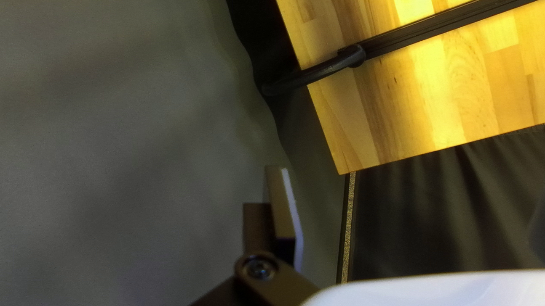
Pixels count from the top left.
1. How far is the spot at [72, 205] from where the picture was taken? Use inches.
Approx. 12.3 in.
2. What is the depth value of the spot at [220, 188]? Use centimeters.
Approx. 48.6 cm.
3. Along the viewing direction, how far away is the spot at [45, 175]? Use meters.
Approx. 0.302 m.
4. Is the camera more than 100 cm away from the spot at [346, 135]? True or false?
False.
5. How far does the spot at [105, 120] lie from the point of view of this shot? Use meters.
Approx. 0.375 m.
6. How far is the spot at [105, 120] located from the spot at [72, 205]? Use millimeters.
Approx. 91 mm.
